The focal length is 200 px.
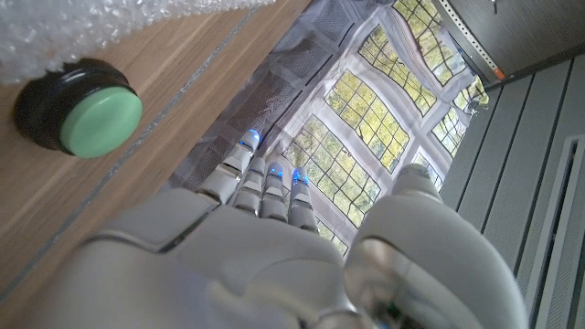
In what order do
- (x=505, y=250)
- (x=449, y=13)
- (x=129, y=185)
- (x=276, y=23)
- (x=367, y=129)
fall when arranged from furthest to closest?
(x=449, y=13) > (x=505, y=250) > (x=367, y=129) > (x=276, y=23) > (x=129, y=185)

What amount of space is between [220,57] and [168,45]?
0.147 meters

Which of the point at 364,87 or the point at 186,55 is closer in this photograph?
the point at 186,55

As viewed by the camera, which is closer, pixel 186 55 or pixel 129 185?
pixel 186 55

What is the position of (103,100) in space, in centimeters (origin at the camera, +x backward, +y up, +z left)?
(-17.0, 5.6, 16.1)

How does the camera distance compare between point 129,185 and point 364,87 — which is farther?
point 364,87

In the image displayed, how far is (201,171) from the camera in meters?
0.566

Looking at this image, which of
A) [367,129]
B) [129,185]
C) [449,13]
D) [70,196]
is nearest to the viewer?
[70,196]

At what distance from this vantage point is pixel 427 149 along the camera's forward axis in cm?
79.9

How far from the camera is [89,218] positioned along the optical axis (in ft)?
1.064

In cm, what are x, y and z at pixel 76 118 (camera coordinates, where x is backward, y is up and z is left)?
(-15.9, 3.9, 17.2)

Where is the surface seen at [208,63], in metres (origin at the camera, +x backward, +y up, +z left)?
(-0.357, 0.176, 0.153)

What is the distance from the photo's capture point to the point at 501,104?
165.8cm

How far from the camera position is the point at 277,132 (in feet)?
1.916

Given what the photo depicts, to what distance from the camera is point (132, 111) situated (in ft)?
0.662

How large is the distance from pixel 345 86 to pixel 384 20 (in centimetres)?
35.2

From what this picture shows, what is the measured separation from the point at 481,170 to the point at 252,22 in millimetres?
1833

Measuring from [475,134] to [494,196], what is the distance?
61.7cm

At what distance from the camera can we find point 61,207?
0.253m

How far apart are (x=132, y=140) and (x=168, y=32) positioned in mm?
156

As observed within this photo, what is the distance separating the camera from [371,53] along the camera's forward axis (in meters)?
0.774

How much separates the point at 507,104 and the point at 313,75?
189.6 centimetres

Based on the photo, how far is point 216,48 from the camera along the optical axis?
34.6 cm
